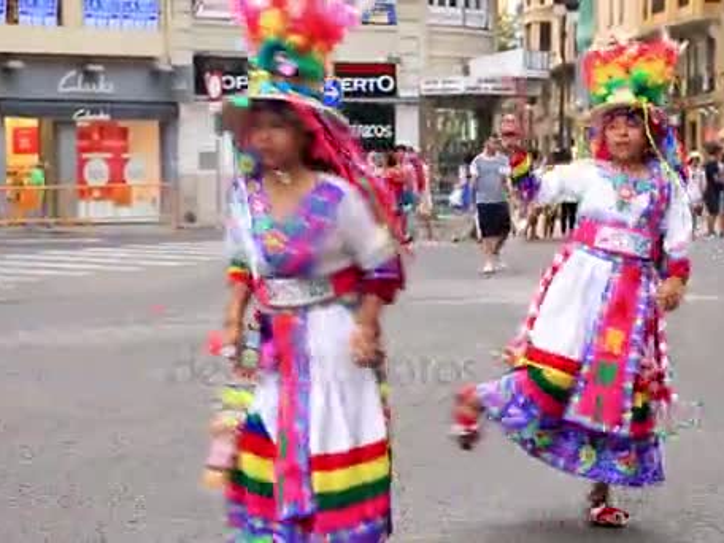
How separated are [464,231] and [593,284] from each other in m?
27.3

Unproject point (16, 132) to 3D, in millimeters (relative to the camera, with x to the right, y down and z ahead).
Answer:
(-8061, -3244, 39799)

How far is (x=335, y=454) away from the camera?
5.02 meters

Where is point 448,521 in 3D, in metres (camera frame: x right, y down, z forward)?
(0.35, 1.02, 6.99)

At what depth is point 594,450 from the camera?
6874 millimetres

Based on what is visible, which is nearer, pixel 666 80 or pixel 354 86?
pixel 666 80

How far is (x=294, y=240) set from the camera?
202 inches

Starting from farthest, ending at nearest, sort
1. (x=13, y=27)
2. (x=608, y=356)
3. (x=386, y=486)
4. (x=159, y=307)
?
(x=13, y=27), (x=159, y=307), (x=608, y=356), (x=386, y=486)

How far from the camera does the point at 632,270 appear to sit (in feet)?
23.1

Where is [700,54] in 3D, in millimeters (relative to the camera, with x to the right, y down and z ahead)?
(13449, -8601, 68254)

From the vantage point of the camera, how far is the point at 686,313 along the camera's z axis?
51.8 feet

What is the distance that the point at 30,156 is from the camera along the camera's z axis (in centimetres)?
4006

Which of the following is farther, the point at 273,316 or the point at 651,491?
the point at 651,491

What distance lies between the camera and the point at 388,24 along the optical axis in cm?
4518

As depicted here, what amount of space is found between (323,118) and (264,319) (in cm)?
64

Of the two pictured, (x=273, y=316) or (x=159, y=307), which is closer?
(x=273, y=316)

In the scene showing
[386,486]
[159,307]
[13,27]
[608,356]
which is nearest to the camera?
[386,486]

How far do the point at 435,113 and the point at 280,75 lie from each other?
43155mm

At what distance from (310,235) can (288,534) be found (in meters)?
0.88

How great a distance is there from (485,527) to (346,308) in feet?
6.67

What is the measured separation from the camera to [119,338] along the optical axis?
1418 centimetres

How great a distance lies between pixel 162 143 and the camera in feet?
137

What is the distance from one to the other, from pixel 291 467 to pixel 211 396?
569 centimetres
